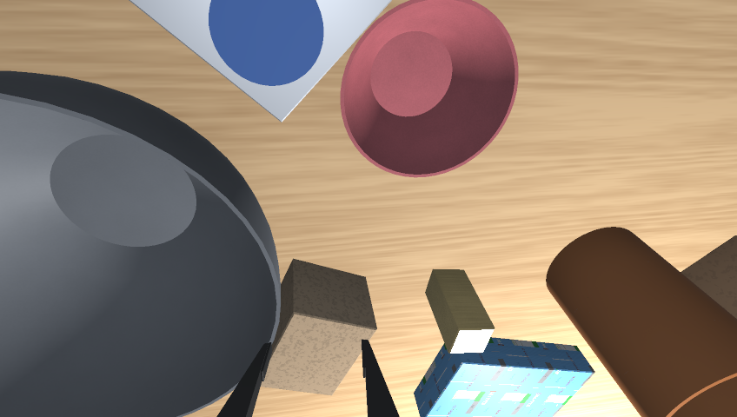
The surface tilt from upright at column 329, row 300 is 0°.
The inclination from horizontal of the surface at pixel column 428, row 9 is 64°.
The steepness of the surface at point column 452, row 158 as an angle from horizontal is 70°.
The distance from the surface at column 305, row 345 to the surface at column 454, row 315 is 3.9 in.
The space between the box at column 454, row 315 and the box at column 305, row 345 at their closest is 2.0 in.
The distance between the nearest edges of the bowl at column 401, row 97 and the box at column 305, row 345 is 3.9 in.
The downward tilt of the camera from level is 55°.
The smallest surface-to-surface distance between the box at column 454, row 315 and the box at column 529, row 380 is 2.0 in.
